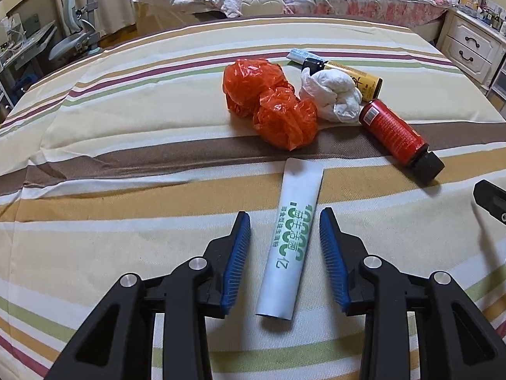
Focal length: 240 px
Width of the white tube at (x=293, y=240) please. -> It measures about 2 cm.
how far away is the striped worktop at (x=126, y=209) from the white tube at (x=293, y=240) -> Close to 11 cm.
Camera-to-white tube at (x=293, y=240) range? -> Depth: 11 cm.
